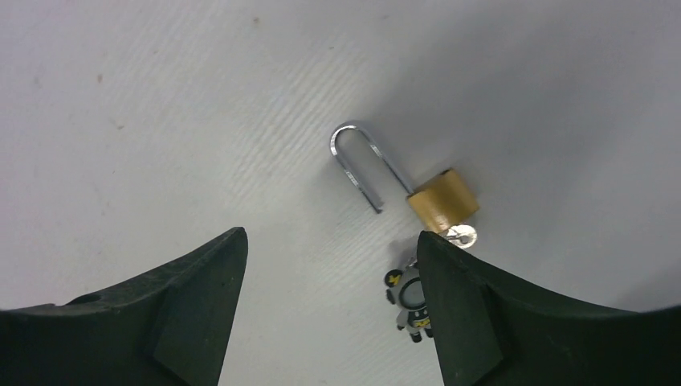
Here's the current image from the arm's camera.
Which is at a greater distance from the camera, the spot at (49, 55) or the spot at (449, 34)?
=> The spot at (49, 55).
From the camera's point of view, is the spot at (485, 279) or the spot at (248, 47) farther away?
=> The spot at (248, 47).
How far from the camera would you say the spot at (488, 351) is?
=> 8.0 cm.
Distance of the spot at (481, 176) from the lens?
=> 19.1 cm.
distance the spot at (335, 113) and the spot at (488, 351)
=> 14.4 cm.
How far apart are the spot at (481, 176) and the spot at (49, 55) in real space, point to point?
=> 26.8 cm.
Tell me the distance from the camera to the spot at (335, 113).
=> 19.4 cm.
